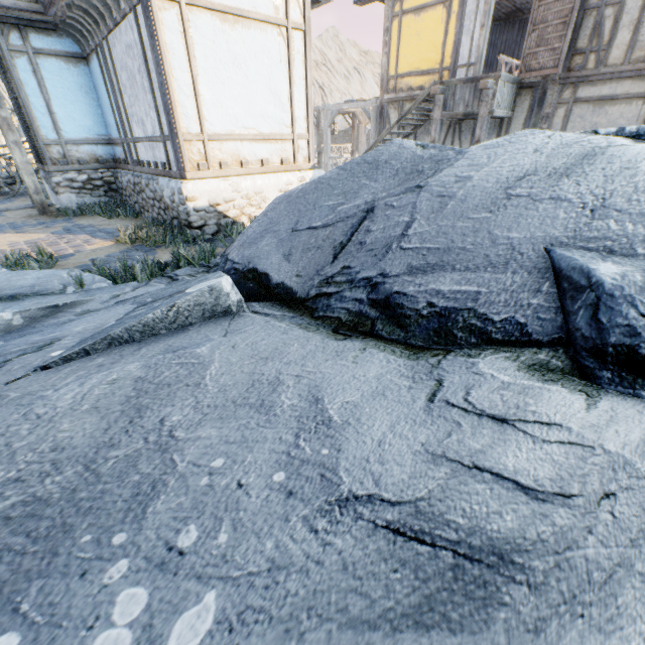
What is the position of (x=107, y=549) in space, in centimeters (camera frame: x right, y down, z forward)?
(-89, 94, 134)

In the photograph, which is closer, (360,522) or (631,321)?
(360,522)

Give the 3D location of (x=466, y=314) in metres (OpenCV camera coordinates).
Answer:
(1.06, -0.06, 2.39)

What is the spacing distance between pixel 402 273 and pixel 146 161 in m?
6.77

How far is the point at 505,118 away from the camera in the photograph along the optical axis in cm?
1022

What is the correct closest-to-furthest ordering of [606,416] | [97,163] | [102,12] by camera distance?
[606,416] → [102,12] → [97,163]

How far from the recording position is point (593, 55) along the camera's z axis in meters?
8.49

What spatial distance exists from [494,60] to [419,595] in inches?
772

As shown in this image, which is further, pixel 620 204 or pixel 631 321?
pixel 620 204

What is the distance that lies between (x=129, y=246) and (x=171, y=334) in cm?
425

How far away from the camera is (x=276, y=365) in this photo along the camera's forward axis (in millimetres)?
2221

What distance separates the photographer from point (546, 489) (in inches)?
58.8

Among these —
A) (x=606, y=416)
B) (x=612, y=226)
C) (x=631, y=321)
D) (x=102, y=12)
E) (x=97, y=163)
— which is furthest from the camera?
(x=97, y=163)

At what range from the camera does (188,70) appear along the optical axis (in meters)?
5.21

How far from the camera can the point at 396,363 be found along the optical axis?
2299 millimetres

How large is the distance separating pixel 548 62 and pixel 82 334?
41.3ft

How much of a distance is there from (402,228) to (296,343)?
55.9 inches

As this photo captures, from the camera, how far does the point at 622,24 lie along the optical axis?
798cm

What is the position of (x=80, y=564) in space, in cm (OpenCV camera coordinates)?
(-98, 98, 130)

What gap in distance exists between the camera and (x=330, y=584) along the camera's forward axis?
1256 mm

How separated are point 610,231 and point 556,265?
0.50m

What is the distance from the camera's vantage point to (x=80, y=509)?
1459 mm

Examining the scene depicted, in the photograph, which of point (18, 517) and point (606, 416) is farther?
point (606, 416)
